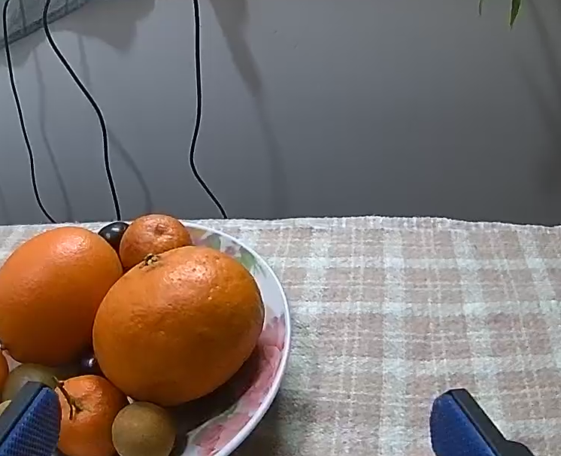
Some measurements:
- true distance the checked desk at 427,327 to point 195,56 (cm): 34
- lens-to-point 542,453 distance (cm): 16
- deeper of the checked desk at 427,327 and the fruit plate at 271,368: checked desk
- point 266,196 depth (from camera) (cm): 52
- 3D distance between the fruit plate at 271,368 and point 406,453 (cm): 7
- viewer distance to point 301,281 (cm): 27
